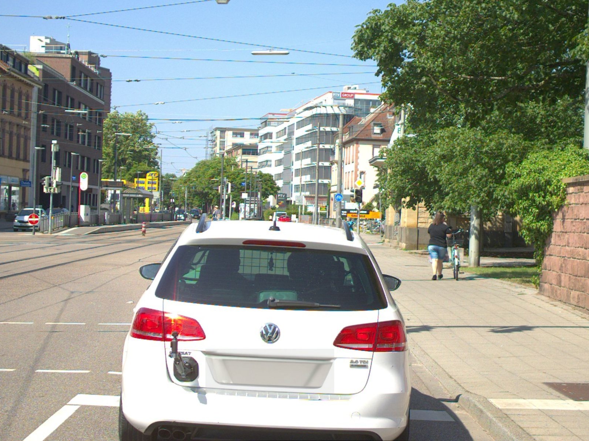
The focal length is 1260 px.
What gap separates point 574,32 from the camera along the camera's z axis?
25.2 m

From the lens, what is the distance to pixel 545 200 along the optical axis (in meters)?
21.3

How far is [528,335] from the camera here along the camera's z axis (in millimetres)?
16164

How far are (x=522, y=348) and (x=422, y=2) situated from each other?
40.6 ft

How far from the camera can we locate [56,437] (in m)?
8.28

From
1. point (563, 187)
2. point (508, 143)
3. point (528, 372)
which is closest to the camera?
point (528, 372)

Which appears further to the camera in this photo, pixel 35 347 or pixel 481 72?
pixel 481 72

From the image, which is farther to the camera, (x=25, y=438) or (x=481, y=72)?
(x=481, y=72)

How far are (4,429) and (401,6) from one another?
1798 centimetres

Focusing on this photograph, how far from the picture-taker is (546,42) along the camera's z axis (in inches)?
1056

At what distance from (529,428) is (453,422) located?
3.00 feet

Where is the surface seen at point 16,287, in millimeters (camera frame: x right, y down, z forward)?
(-5142, 1236, 23363)

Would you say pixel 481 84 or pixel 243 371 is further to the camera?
pixel 481 84

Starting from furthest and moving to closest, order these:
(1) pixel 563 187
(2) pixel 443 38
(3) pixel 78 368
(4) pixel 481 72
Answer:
(4) pixel 481 72
(2) pixel 443 38
(1) pixel 563 187
(3) pixel 78 368

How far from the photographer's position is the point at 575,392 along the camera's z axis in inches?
426

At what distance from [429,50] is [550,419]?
53.4 feet

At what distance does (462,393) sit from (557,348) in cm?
385

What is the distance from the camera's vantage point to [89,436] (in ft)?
27.2

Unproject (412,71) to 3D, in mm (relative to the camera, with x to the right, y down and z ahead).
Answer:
(2513, -3137, 26714)

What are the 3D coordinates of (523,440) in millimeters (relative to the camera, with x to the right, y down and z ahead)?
(1489, 1427, 8203)

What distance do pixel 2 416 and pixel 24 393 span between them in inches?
43.1

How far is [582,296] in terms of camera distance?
19629mm

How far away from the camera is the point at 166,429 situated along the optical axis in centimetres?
662
